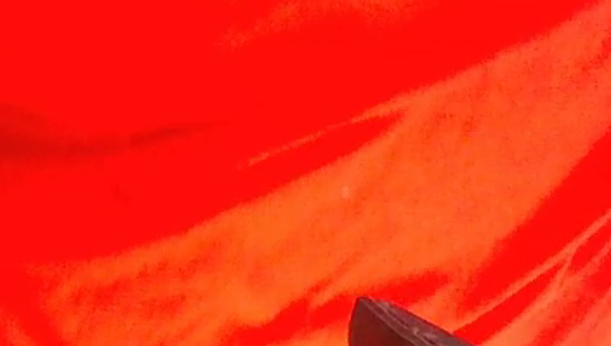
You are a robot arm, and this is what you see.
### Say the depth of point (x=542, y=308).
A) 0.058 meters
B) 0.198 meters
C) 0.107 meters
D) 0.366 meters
D) 0.366 meters

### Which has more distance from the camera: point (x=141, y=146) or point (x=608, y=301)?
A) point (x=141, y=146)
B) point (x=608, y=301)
B) point (x=608, y=301)

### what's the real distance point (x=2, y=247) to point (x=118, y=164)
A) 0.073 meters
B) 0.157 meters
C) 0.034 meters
C) 0.034 meters

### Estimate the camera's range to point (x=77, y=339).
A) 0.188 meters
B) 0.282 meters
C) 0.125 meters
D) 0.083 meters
A) 0.188 meters

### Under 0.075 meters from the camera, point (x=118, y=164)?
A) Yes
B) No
B) No

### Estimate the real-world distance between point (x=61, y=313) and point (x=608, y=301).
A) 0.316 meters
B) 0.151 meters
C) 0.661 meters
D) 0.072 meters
A) 0.316 meters

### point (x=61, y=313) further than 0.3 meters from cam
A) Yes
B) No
B) No

